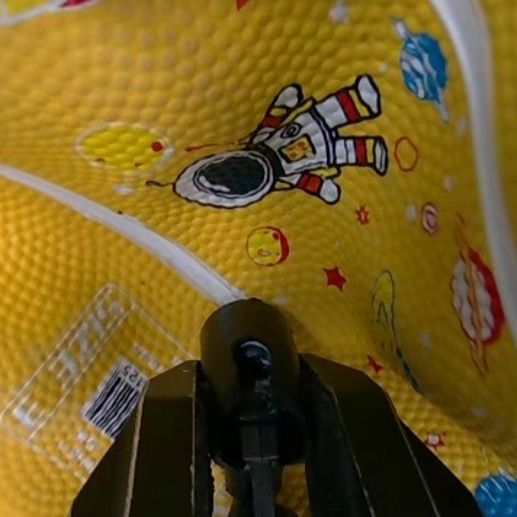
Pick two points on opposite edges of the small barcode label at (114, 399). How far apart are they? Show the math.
Real size ≈ 1.3 cm
Opposite edges: (97, 425), (136, 367)
Apparent size = √((136 − 97)² + (425 − 367)²) = 70 px
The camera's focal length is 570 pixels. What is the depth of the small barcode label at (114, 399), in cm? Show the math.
Distance from the camera = focal length × real size / apparent size = 570 × 1.3 / 70 = 10.6 cm
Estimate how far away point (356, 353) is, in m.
0.11
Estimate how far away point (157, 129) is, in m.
0.07
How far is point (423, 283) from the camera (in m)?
0.08
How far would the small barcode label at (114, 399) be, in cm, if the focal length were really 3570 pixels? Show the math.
Distance from the camera = focal length × real size / apparent size = 3570 × 1.3 / 70 = 66.3 cm
